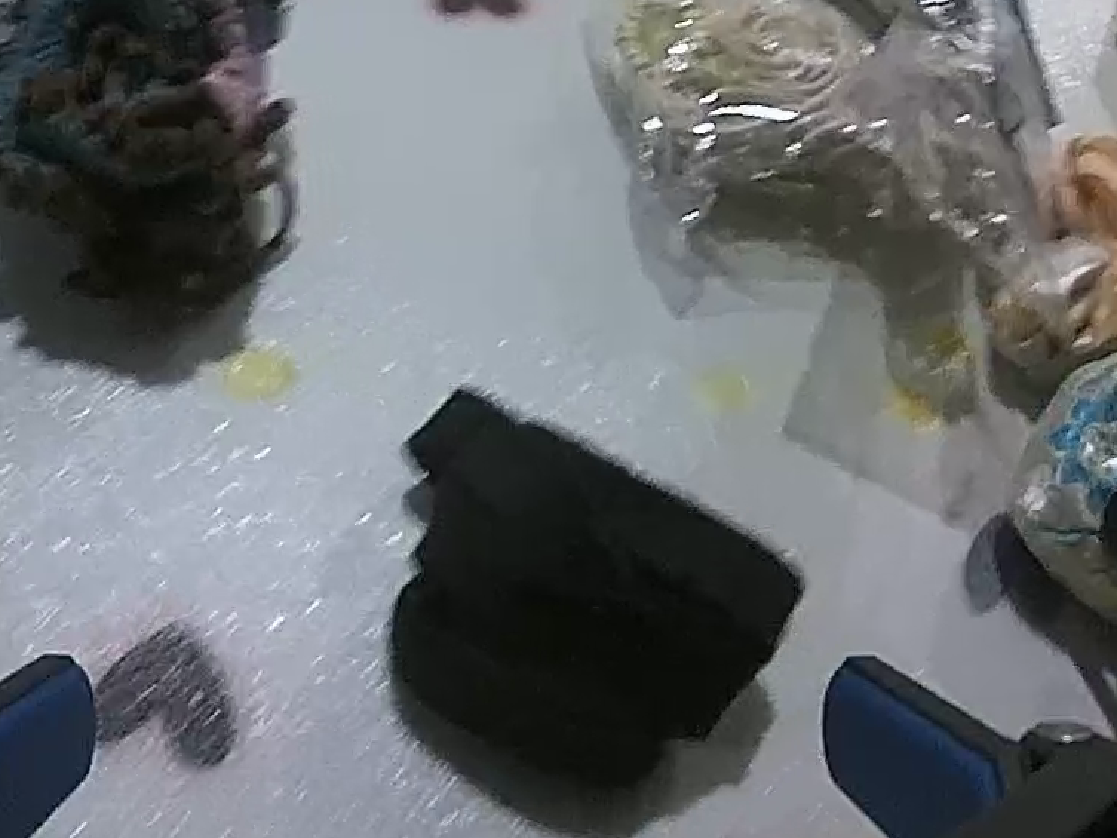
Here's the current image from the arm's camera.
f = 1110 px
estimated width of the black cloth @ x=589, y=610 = 7 centimeters
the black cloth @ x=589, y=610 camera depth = 19 centimeters
